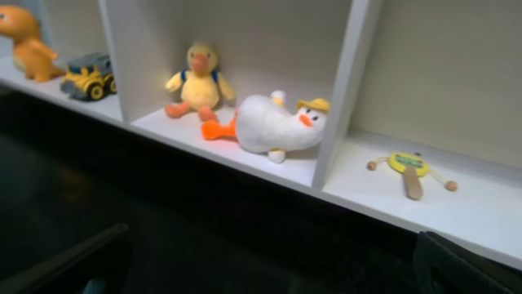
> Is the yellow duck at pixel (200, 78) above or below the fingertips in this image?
above
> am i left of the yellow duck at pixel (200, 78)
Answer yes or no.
no
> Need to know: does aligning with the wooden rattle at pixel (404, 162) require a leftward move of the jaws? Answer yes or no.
no
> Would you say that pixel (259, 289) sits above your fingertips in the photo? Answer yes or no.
no
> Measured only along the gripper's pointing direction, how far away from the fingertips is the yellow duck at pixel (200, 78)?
about 380 millimeters
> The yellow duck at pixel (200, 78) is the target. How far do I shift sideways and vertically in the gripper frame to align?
left 108 millimeters and down 36 millimeters
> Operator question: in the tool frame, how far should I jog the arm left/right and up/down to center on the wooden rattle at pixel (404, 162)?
right 195 millimeters and down 116 millimeters
